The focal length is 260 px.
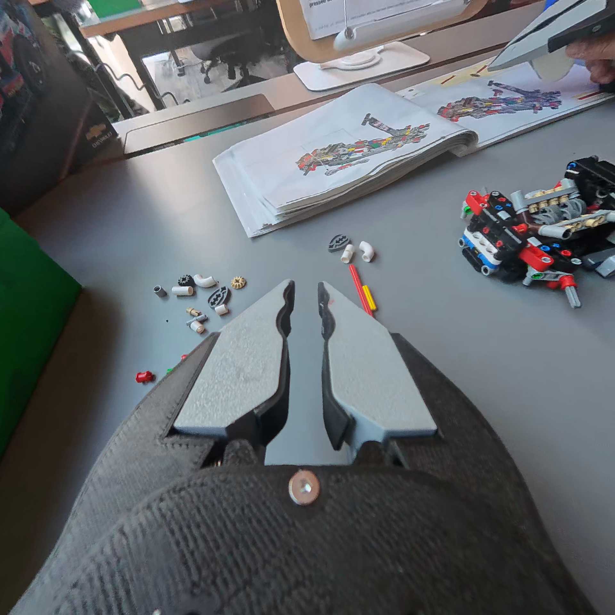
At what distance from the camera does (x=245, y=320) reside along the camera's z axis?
0.10 metres

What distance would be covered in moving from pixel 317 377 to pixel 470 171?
27.2 centimetres

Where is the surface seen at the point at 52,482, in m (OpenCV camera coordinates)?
(-0.158, 0.109, 0.160)

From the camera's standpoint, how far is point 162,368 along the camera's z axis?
19.4 centimetres

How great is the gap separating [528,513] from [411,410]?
2.7cm

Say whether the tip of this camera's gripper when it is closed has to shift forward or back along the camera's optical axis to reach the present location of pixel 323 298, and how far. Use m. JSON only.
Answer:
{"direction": "back", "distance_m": 0.027}

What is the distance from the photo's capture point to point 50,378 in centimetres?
20.2

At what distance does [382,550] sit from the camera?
4.2 cm

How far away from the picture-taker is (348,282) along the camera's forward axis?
0.22 metres

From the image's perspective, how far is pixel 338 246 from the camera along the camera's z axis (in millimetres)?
235

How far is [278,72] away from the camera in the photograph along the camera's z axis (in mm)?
2464

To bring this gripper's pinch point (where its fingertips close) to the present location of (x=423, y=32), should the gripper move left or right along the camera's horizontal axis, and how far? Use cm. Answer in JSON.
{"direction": "right", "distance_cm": 17.6}

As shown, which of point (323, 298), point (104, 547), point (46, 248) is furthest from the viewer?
point (46, 248)

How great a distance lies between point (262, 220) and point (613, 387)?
286mm

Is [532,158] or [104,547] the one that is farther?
[532,158]

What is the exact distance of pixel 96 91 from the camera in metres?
1.72

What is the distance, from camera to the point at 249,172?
0.31 metres

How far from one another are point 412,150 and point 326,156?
0.10 meters

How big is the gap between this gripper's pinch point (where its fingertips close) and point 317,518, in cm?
11.9

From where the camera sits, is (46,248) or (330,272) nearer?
(330,272)

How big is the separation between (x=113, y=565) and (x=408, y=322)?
184 millimetres

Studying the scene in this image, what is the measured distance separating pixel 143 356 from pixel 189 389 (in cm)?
16.0

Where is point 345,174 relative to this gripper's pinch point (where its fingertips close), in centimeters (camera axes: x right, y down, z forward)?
(4.0, -12.3, 11.6)

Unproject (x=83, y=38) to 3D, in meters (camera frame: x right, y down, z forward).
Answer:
(-1.065, -1.278, 1.225)

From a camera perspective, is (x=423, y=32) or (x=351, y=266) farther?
(x=423, y=32)

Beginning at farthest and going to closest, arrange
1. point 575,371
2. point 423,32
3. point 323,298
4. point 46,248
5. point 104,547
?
point 423,32 > point 46,248 > point 575,371 > point 323,298 > point 104,547

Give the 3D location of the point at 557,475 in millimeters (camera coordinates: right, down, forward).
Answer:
(127, 85, 131)
